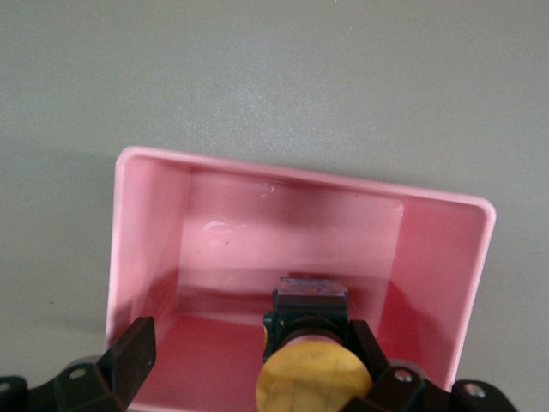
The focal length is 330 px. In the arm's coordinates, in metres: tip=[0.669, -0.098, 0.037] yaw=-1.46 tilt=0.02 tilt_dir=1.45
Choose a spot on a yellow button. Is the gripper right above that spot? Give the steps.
Yellow button: pixel (312, 378)
Going straight down, the gripper lands at: (259, 297)
Gap right in the image ≈ 0.023 m
Gap up in the image ≈ 0.008 m, after correcting for the viewing angle (in raw pixels, the point is below the landing spot)
Image right, in the arm's axes = (cos(yaw), sin(yaw)) = (cos(-1.46), sin(-1.46)) = (0.111, -0.994)
Image up, in the arm's axes = (-sin(yaw), cos(yaw)) = (0.994, 0.111)
Move = gap right * image right + gap up * image up = 0.023 * (0.111, -0.994) + 0.008 * (0.994, 0.111) = (0.011, -0.022) m
Goal = tip + move = (0.669, -0.098) + (0.011, -0.022) = (0.680, -0.120) m
Distance to move = sqrt(0.011^2 + (-0.022)^2) = 0.025 m
Lined up (within 0.02 m)? 0.025 >= 0.02, so no
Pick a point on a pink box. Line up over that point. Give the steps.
Pink box: pixel (146, 249)
Going straight down, the gripper lands at: (259, 297)
Gap right in the image ≈ -0.049 m
Gap up in the image ≈ 0.043 m
Image right, in the arm's axes = (cos(yaw), sin(yaw)) = (cos(-1.46), sin(-1.46)) = (0.111, -0.994)
Image up, in the arm's axes = (-sin(yaw), cos(yaw)) = (0.994, 0.111)
Move = gap right * image right + gap up * image up = -0.049 * (0.111, -0.994) + 0.043 * (0.994, 0.111) = (0.037, 0.053) m
Goal = tip + move = (0.669, -0.098) + (0.037, 0.053) = (0.706, -0.045) m
Distance to move = sqrt(0.037^2 + 0.053^2) = 0.065 m
Lined up already (within 0.02 m)? 0.065 >= 0.02, so no
